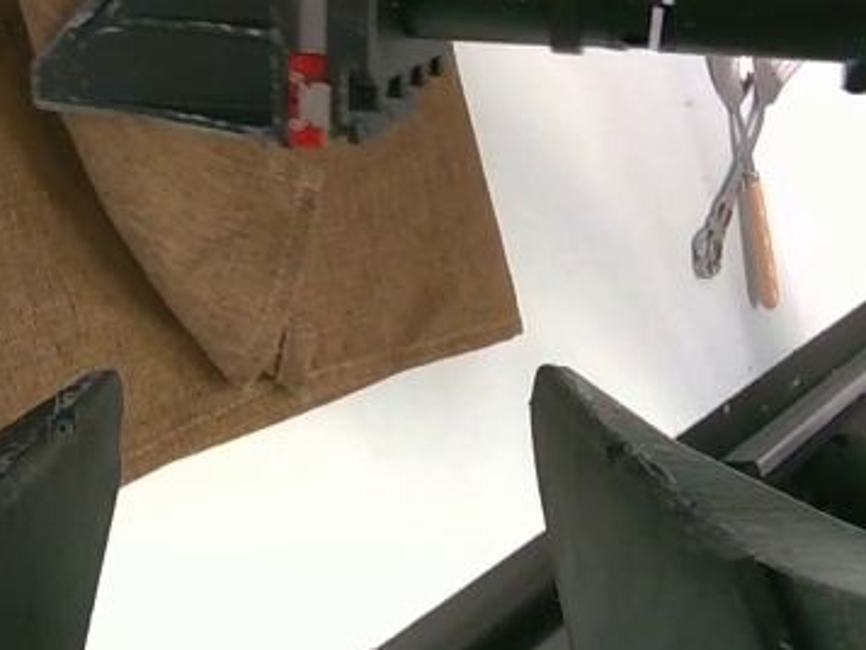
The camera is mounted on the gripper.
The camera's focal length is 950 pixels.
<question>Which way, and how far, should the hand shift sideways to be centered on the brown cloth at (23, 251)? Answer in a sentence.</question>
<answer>Taken left-right from the claw, the brown cloth is located 0.092 metres left.</answer>
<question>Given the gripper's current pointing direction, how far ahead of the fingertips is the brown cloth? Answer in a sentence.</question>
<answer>The forward distance from the fingertips along the tool axis to the brown cloth is 0.108 metres.</answer>
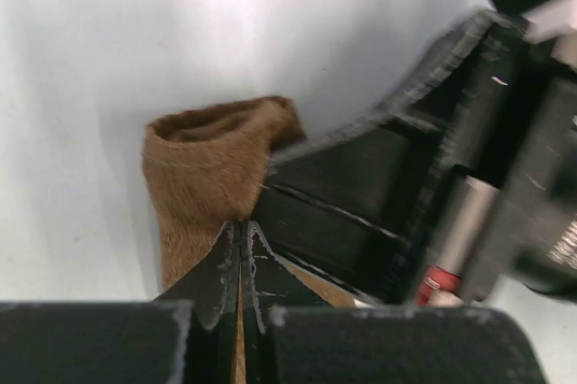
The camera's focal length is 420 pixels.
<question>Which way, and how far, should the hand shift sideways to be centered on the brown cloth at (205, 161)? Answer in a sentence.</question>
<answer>Taken left-right from the claw, the brown cloth is located 0.010 metres left.</answer>
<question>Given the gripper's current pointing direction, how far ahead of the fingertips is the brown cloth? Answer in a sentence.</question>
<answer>The forward distance from the fingertips along the tool axis to the brown cloth is 0.015 metres.</answer>
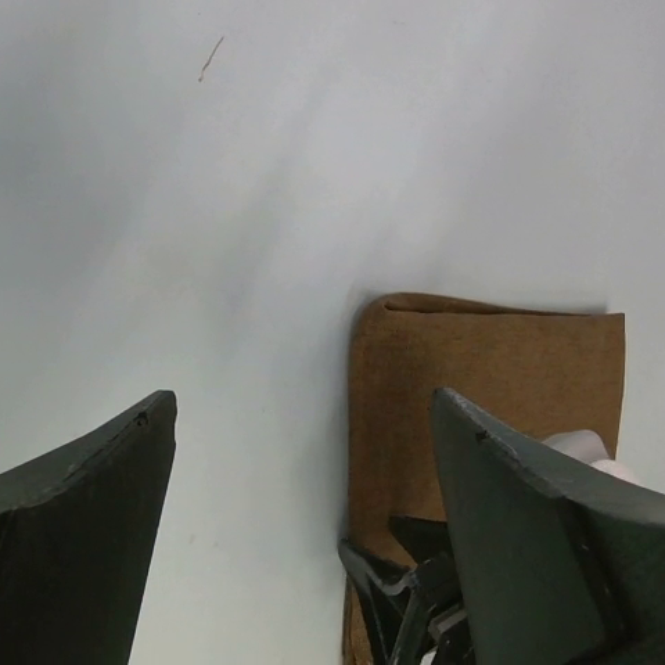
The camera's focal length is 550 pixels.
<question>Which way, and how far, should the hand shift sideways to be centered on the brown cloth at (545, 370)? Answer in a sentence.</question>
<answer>Taken left-right from the claw, the brown cloth is located 0.172 metres right.</answer>
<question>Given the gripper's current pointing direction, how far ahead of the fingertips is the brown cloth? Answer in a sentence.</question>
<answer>The forward distance from the fingertips along the tool axis to the brown cloth is 0.139 metres.</answer>
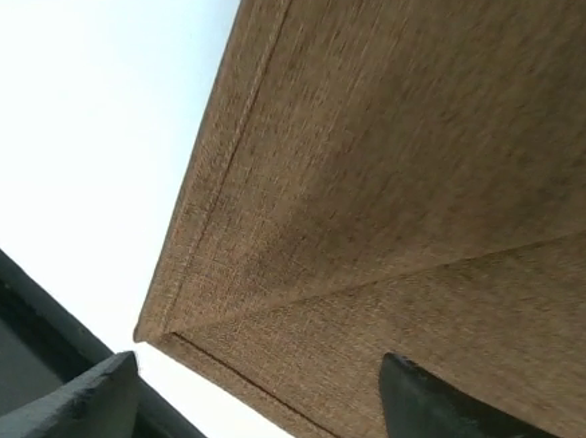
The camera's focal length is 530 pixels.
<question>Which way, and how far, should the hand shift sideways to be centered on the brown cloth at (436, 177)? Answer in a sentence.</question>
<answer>Taken left-right from the claw, the brown cloth is located 0.057 metres right.</answer>
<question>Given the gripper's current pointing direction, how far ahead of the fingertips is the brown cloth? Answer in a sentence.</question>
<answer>The forward distance from the fingertips along the tool axis to the brown cloth is 0.053 metres.</answer>
